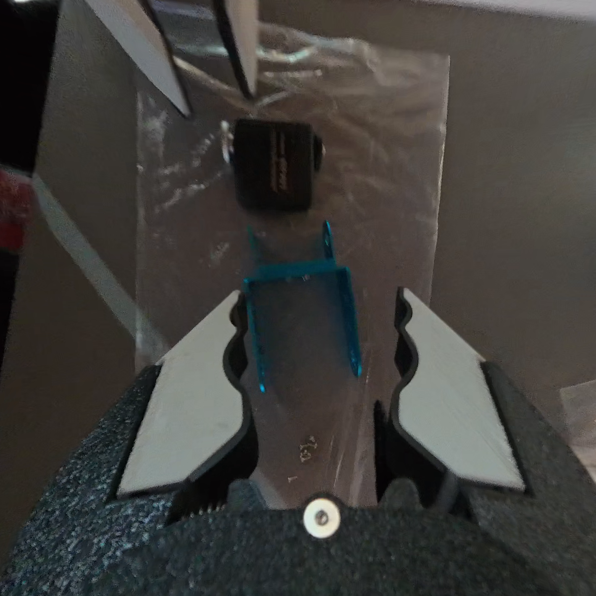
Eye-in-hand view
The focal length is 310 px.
### If I'm looking through this camera, how far away is the point at 323,474? (in mm) Say it as you would aloud.
One hundred eighty-nine millimetres.

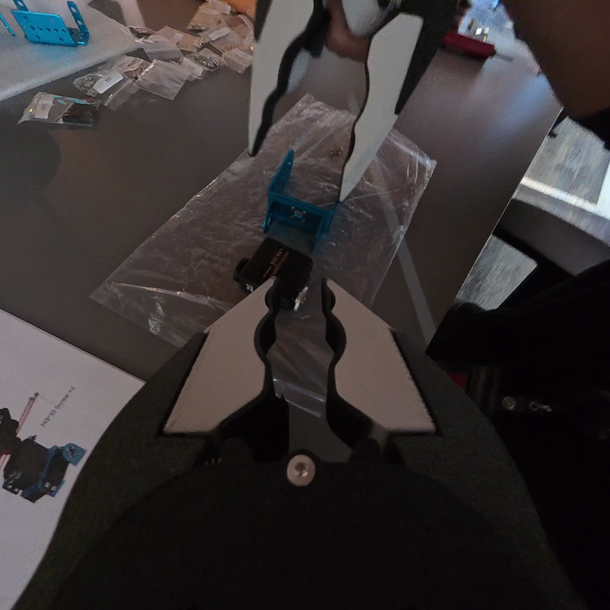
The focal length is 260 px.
### If I'm looking through this camera, how far away is the point at 250,314? (in mm) Say it as you would aloud.
One hundred three millimetres.

